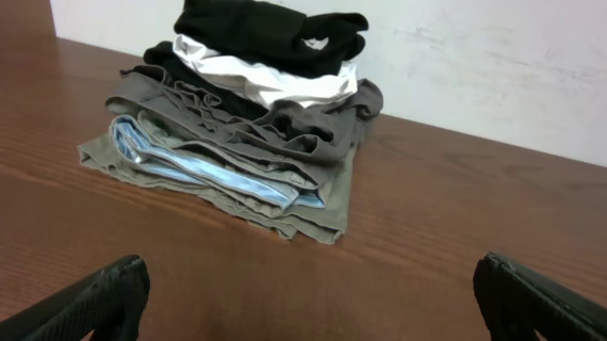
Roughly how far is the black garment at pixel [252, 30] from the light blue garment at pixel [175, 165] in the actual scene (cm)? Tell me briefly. Around 17.3 cm, point to point.
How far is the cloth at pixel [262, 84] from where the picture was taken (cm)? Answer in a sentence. The depth is 36.4 cm.
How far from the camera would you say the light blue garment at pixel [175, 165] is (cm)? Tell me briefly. 32.8 cm or so.
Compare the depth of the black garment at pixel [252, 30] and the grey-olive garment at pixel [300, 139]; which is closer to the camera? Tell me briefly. The grey-olive garment, I think.
